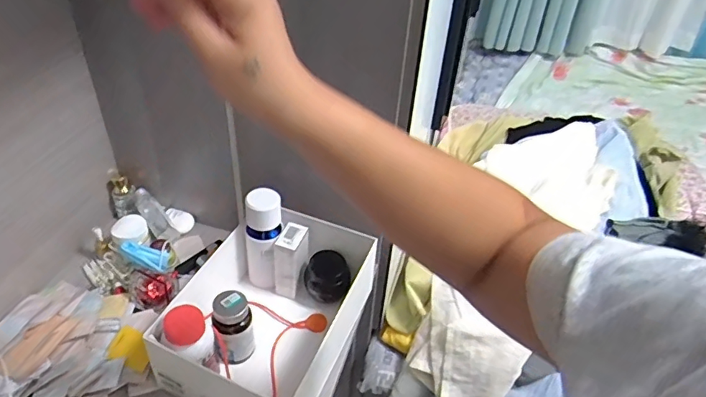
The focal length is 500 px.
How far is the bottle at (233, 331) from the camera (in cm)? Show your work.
Endpoints: (230, 290), (236, 364)
Real size ≈ 10.3 cm
Size in pixels = √((236 - 230)² + (364 - 290)²) = 74 px
Depth = focal length × real size / size in pixels = 500 × 10.3 / 74 = 69.6 cm
